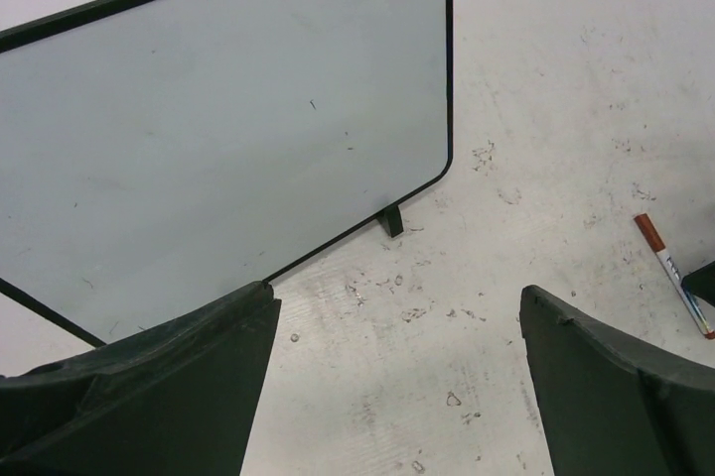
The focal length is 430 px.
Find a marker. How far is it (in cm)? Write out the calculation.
Location: (643, 220)
Edges: (639, 215), (712, 339)
Apparent size = √((712 − 639)² + (339 − 215)²) = 144 px
Actual size ≈ 14.3 cm
Distance = focal length × actual size ÷ apparent size = 430 × 14.3 ÷ 144 = 42.7 cm
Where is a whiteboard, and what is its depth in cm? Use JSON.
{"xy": [218, 126], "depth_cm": 23.3}
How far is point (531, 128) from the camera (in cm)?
44.7
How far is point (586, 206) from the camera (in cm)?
43.7
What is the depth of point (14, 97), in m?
0.173
